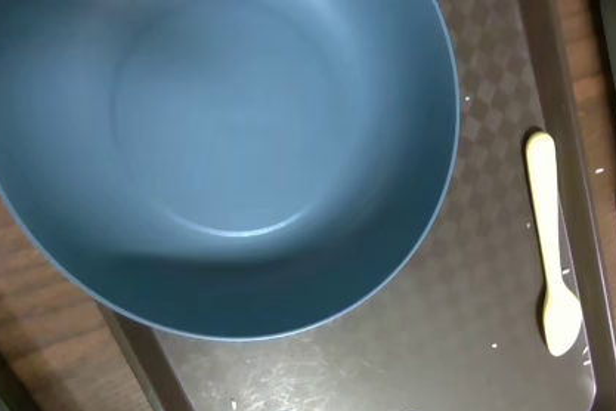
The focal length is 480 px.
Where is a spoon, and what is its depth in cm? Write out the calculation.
Position in the image: (562, 303)
Endpoints: (543, 131), (565, 352)
Size in pixels = sqrt((565 - 543)^2 + (352 - 131)^2) = 222 px
Actual size ≈ 15.8 cm
Depth = focal length * actual size / size in pixels = 480 * 15.8 / 222 = 34.2 cm
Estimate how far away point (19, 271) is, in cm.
22.4
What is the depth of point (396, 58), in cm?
24.5
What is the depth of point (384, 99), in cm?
25.8
